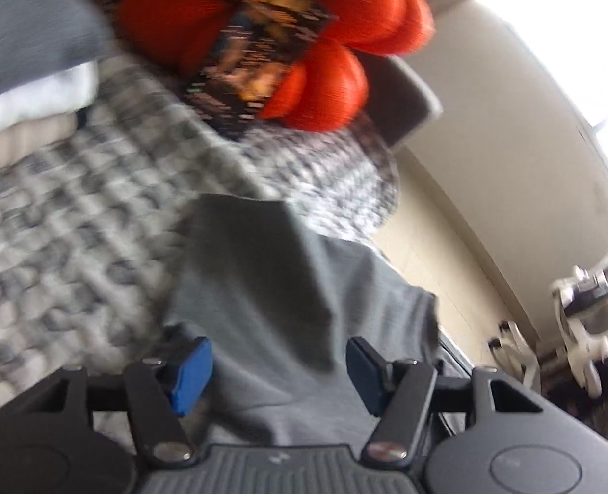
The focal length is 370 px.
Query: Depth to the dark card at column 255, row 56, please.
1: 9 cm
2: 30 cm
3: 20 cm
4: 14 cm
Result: 2: 30 cm
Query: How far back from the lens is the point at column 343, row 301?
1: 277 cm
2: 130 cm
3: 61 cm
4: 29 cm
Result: 4: 29 cm
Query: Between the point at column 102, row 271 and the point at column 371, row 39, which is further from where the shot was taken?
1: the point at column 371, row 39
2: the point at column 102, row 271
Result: 1: the point at column 371, row 39
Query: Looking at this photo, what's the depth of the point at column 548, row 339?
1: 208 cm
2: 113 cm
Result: 1: 208 cm
